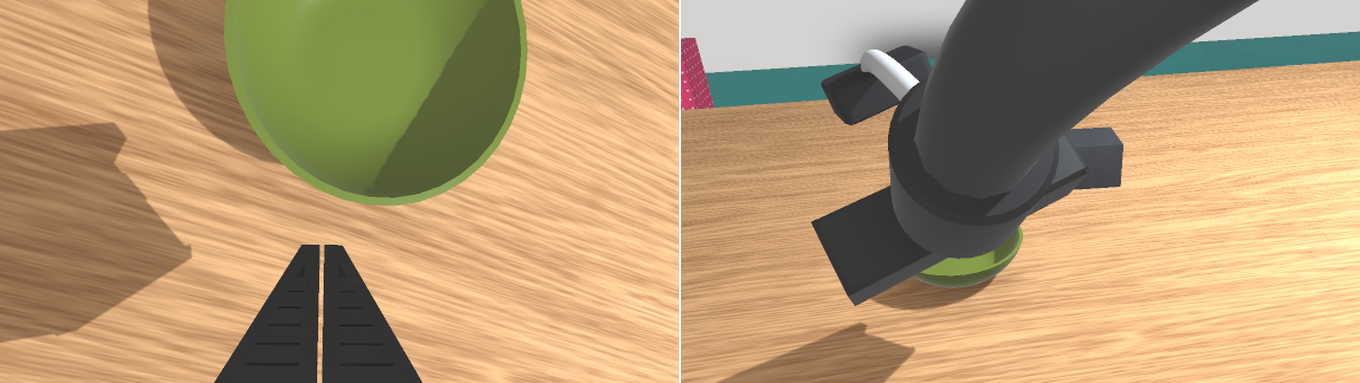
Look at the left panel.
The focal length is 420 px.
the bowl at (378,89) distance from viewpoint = 6.9 inches
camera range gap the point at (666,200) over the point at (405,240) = 1.5 inches
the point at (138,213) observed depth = 6.3 inches
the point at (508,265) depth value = 8.0 inches
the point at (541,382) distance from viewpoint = 8.4 inches
